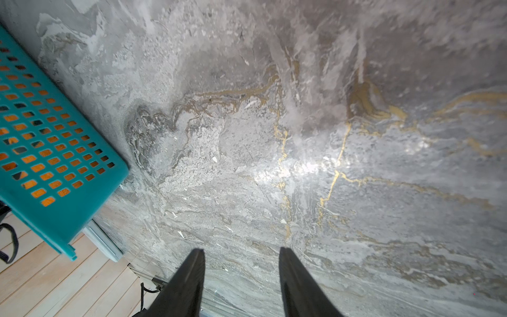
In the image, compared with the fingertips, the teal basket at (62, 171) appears higher.
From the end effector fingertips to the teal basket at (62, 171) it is 0.24 m.
